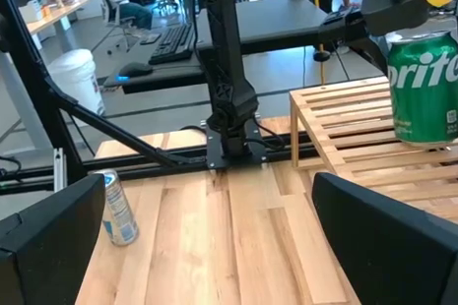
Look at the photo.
The gap between the jaw tips and the can @ [425, 89] is about 13.8in.
